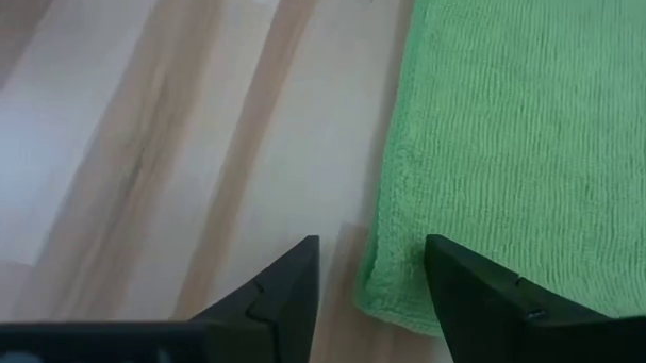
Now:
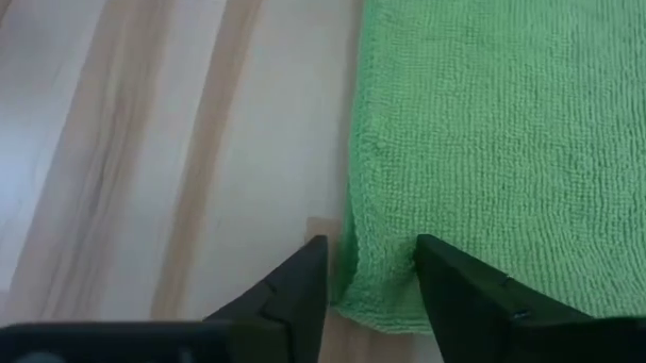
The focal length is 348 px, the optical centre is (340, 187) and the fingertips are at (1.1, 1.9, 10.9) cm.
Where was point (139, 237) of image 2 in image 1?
[172, 228]
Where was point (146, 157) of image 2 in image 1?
[186, 150]
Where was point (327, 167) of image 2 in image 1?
[362, 176]
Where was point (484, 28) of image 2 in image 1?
[518, 58]
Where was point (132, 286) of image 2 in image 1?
[160, 278]
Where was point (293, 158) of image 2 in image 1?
[330, 164]
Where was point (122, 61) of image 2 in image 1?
[170, 57]
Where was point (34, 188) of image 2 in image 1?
[69, 170]
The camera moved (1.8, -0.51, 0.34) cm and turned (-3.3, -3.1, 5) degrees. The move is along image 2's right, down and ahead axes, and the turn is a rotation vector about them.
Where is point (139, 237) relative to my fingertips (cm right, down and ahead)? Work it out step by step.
Same point in image 1: (172, 228)
Lens distortion: small
Without the rotation = (172, 228) rotated by (3.3, 3.1, -5) degrees = (199, 220)
Disparity in x = 199 - 139 = 60 px
Pixels from centre = 199 - 340 = -141 px
Depth = (focal length * move right - pixels from centre * move ahead) / disparity = (348 * 1.8 - (-141) * 0.34) / 60 = (626.4 - (-47.94)) / 60 = 674.34 / 60 = 11.2 cm
Right of the camera = (x - centre x) * depth / focal length = (139 - 340) * 11.2 / 348 = -6.5 cm
Down from the camera = (y - centre y) * depth / focal length = (237 - 187) * 11.2 / 348 = 1.6 cm
Offset = (right, down, depth) - fingertips = (-6.5, 1.6, 11.2) - (1.1, 1.9, 10.9) = (-7.6, -0.3, 0.3) cm
Is that point where the fingertips would close? no
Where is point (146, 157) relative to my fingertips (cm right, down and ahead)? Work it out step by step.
Same point in image 1: (186, 150)
Lens distortion: small
Without the rotation = (186, 150) rotated by (3.3, 3.1, -5) degrees = (204, 143)
Disparity in x = 204 - 146 = 58 px
Pixels from centre = 204 - 340 = -136 px
Depth = (focal length * move right - pixels from centre * move ahead) / disparity = (348 * 1.8 - (-136) * 0.34) / 58 = (626.4 - (-46.24)) / 58 = 672.64 / 58 = 11.6 cm
Right of the camera = (x - centre x) * depth / focal length = (146 - 340) * 11.6 / 348 = -6.5 cm
Down from the camera = (y - centre y) * depth / focal length = (157 - 187) * 11.6 / 348 = -1.0 cm
Offset = (right, down, depth) - fingertips = (-6.5, -1.0, 11.6) - (1.1, 1.9, 10.9) = (-7.6, -2.9, 0.7) cm
Is that point where the fingertips would close? no
